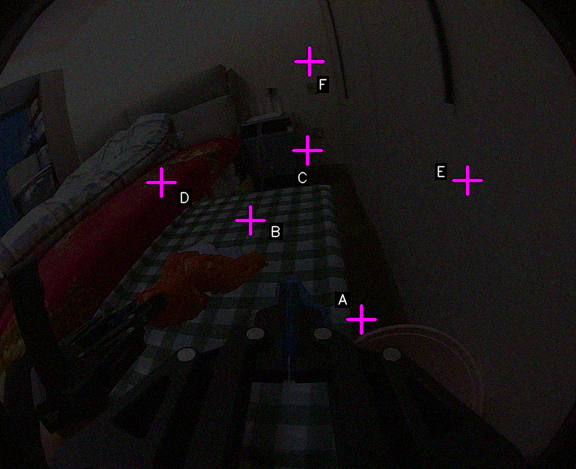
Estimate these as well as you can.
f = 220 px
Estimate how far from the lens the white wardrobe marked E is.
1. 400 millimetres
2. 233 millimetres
2.
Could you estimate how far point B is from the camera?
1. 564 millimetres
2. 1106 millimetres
1.
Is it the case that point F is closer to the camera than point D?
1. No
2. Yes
1.
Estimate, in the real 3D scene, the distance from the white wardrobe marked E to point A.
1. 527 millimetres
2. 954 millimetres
1.
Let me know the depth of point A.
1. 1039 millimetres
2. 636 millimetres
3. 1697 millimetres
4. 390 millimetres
2.
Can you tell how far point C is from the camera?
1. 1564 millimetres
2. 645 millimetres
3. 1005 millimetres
1.
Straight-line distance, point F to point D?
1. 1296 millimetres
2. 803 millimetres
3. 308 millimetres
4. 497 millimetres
1.
